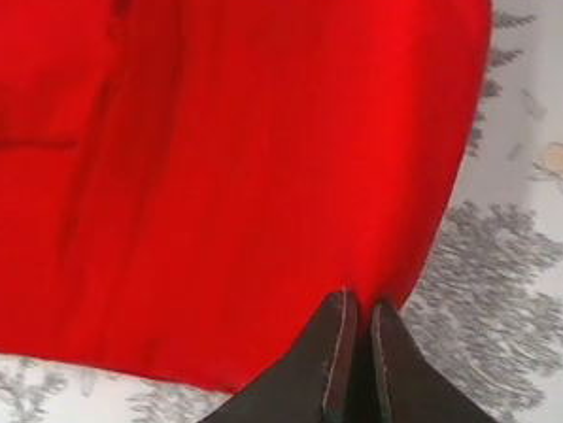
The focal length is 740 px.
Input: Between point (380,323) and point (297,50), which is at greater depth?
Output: point (297,50)
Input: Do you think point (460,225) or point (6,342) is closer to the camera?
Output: point (460,225)
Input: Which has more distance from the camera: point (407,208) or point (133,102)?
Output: point (133,102)
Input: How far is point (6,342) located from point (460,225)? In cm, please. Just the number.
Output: 17.5
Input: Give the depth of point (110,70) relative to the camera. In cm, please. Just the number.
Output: 27.6
